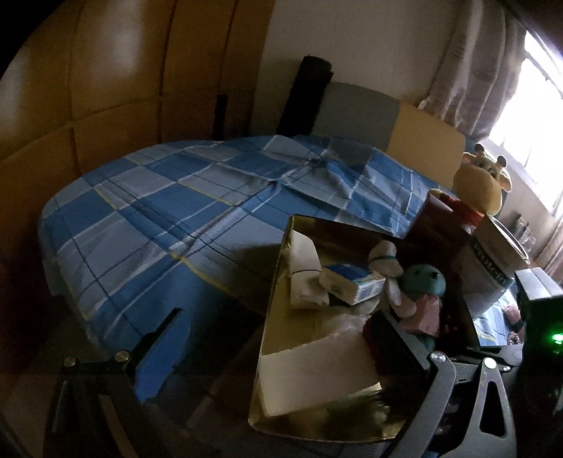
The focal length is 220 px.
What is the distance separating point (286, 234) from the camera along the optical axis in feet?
0.894

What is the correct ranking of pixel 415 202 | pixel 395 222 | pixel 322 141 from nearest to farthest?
pixel 395 222 → pixel 415 202 → pixel 322 141

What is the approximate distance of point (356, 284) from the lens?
0.208 meters

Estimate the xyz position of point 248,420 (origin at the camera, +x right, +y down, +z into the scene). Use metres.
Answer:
(-0.027, 0.153, 0.143)

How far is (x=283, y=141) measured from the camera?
2.299 feet

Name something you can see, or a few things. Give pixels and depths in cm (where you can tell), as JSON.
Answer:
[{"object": "tissue pack", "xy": [355, 284], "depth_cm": 20.9}, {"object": "white plush", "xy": [385, 261], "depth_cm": 26.4}, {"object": "pink dress", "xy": [423, 317], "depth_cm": 21.6}, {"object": "blue plaid sheet", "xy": [169, 211], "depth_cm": 34.7}, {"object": "yellow giraffe plush", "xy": [482, 183]}, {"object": "printed carton", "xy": [493, 254]}]

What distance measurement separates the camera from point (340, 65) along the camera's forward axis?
0.873 metres

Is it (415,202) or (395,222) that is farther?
(415,202)

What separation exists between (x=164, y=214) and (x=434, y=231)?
473mm

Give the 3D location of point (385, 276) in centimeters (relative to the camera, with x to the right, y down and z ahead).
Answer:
(13.9, 4.0, 25.8)

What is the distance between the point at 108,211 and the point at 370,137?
101.3cm

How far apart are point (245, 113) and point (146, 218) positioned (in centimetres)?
117.1

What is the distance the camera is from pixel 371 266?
27.3cm

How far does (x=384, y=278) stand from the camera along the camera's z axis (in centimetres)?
24.8

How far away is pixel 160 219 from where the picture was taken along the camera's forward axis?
32.7cm

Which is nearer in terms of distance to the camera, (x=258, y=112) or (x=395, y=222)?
(x=395, y=222)

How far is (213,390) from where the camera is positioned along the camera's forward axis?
0.161 metres

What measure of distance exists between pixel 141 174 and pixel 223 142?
1.170 feet
